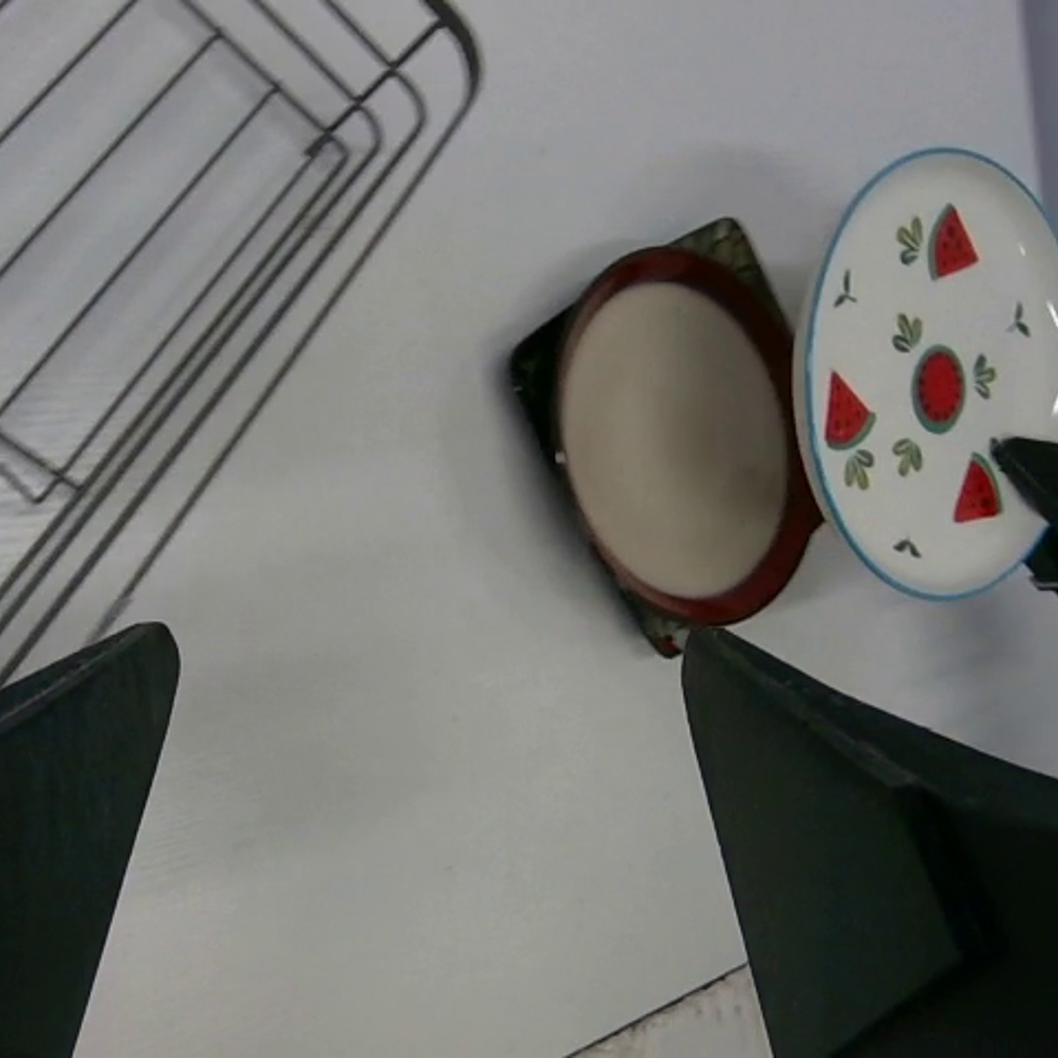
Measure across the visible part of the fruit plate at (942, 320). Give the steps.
Real span ≈ 20.8 cm
Opposite edges: (938, 148), (938, 598)
Span in pixels = 598 − 148 = 450 px
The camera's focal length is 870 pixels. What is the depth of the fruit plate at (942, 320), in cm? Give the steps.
Depth = focal length × real span ÷ span in pixels = 870 × 20.8 ÷ 450 = 40.2 cm
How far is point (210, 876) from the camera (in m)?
0.370
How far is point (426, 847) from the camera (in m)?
0.418
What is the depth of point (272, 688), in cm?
38.5
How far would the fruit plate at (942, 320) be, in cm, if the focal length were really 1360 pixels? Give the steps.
Depth = focal length × real span ÷ span in pixels = 1360 × 20.8 ÷ 450 = 62.9 cm
